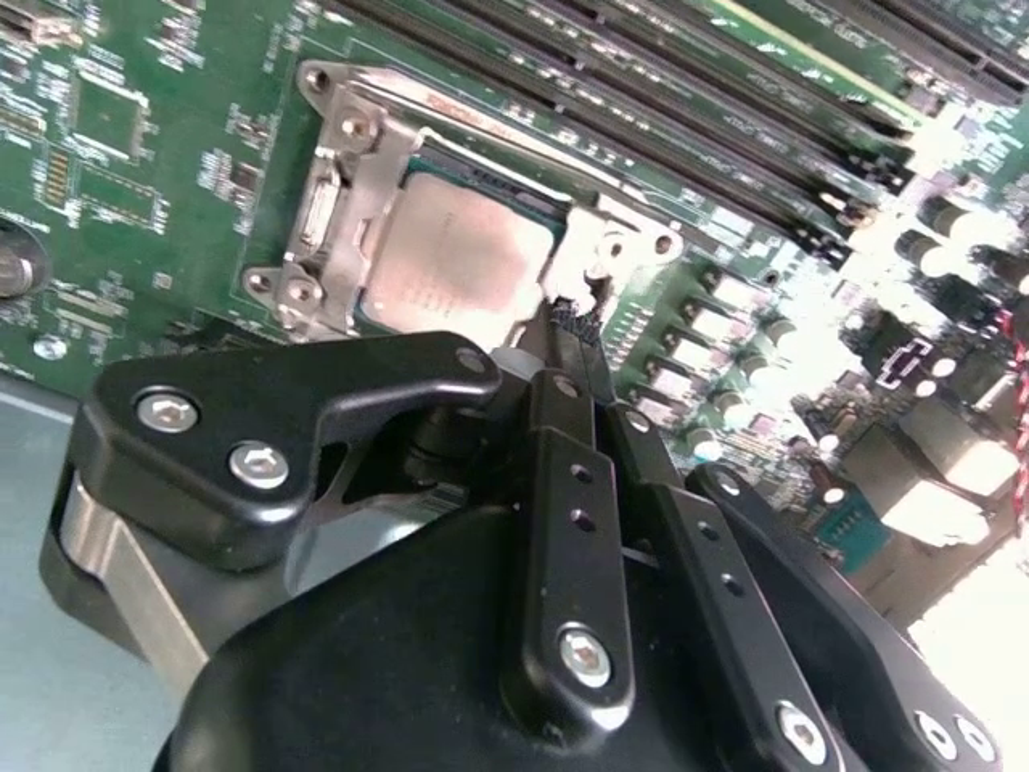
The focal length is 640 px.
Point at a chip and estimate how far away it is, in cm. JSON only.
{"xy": [452, 266], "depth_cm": 16.3}
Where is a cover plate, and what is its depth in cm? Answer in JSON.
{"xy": [346, 193], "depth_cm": 15.6}
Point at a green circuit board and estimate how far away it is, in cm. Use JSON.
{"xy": [147, 193], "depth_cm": 16.3}
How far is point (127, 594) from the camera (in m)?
0.071
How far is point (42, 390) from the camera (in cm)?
19.3
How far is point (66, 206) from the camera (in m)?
0.165
